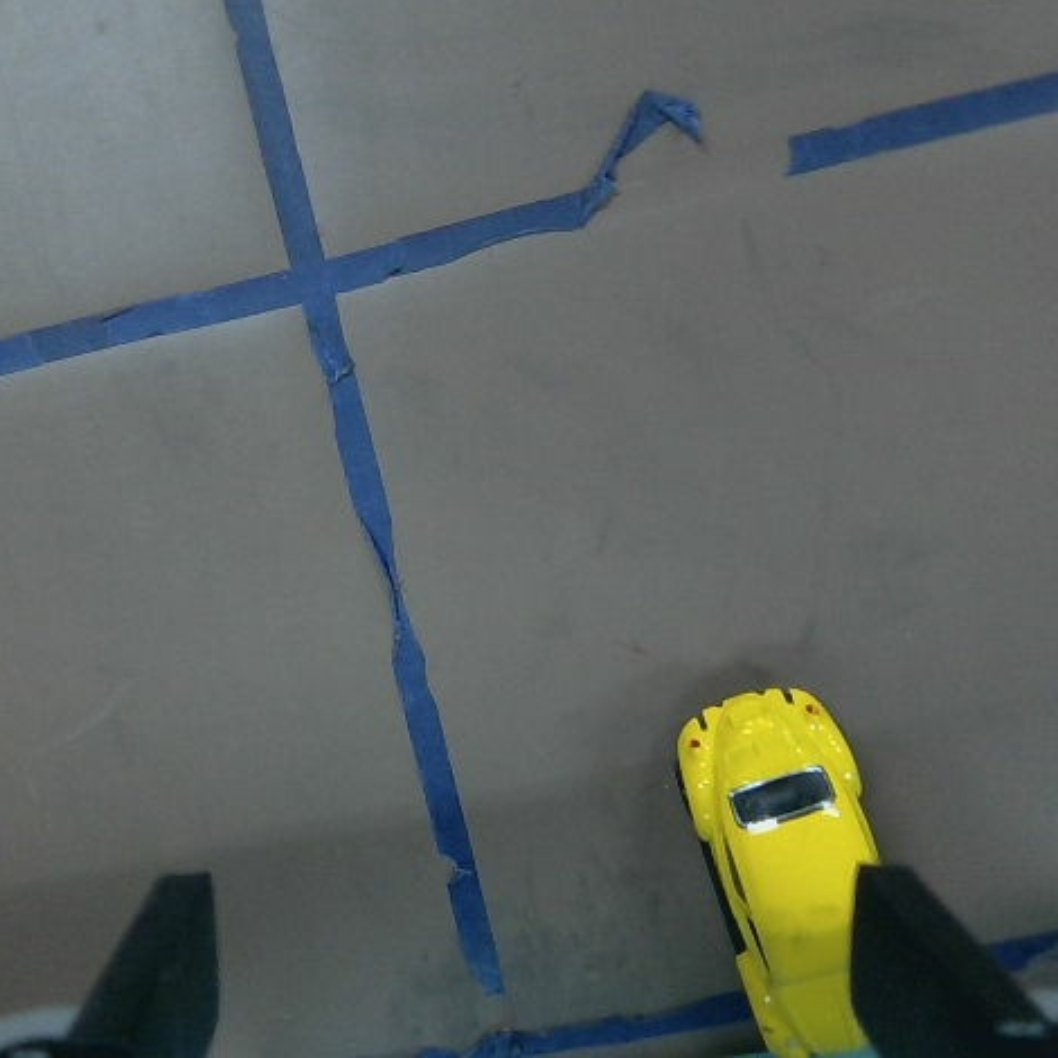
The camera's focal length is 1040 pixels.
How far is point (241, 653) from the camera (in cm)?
31.4
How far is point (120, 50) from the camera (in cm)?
29.5
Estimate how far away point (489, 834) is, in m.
0.315
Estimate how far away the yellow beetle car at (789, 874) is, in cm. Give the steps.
True span ≈ 4.4 cm
Edges: (718, 897), (874, 847)
Span in pixels = sqrt((874 - 718)^2 + (897 - 847)^2) = 164 px
Depth = focal length * true span / span in pixels = 1040 * 4.4 / 164 = 27.9 cm
